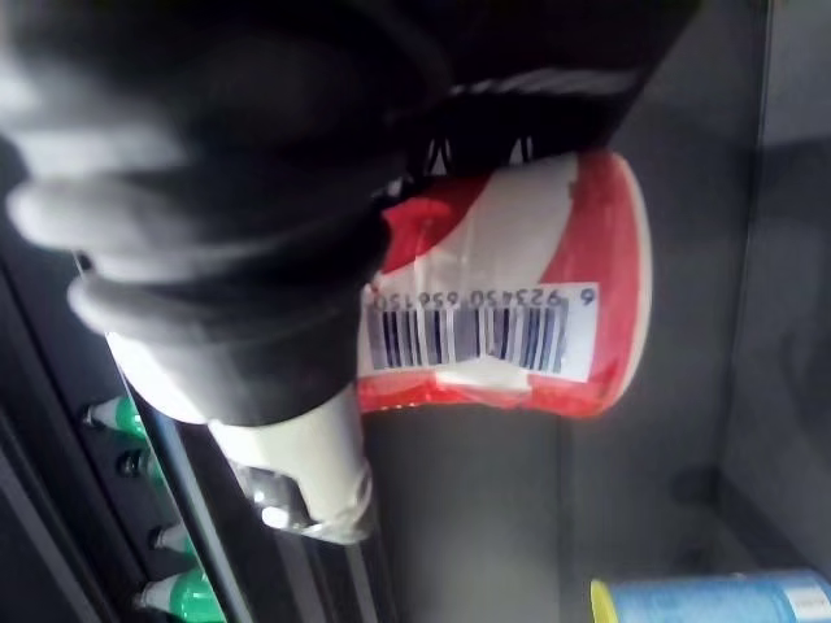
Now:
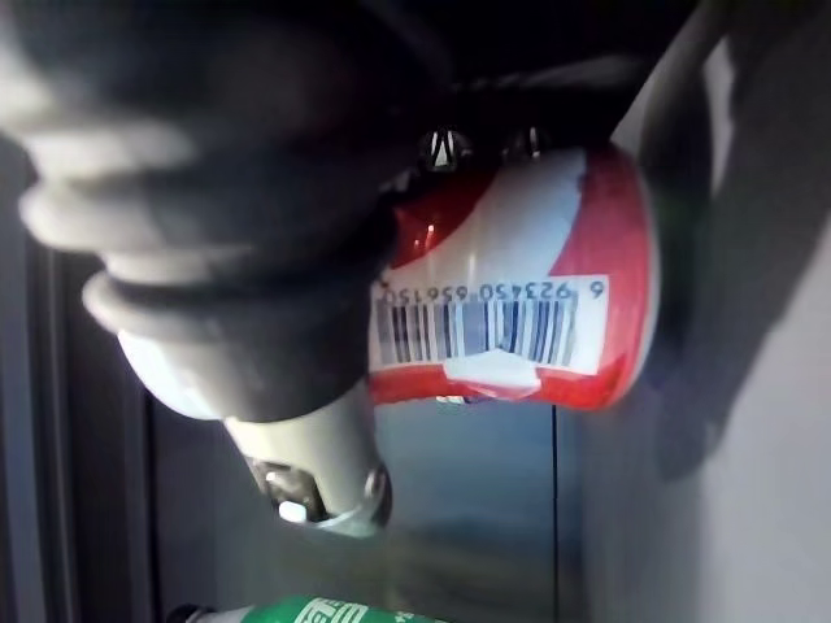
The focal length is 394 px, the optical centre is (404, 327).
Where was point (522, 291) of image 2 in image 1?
moved
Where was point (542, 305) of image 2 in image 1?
moved
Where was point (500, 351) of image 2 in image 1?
moved
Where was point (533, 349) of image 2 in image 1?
moved
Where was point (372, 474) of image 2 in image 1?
on the gripper
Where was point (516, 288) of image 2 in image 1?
moved
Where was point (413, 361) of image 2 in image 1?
moved
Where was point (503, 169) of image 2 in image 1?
on the gripper
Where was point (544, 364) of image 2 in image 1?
moved
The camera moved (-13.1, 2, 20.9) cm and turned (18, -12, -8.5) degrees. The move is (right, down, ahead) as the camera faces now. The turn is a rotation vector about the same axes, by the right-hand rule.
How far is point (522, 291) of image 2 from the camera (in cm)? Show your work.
Match in image 1: it moved, so can't triangulate
Estimated depth ≈ 8.3 cm
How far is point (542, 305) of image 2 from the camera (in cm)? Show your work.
Match in image 1: it moved, so can't triangulate
Estimated depth ≈ 8.3 cm
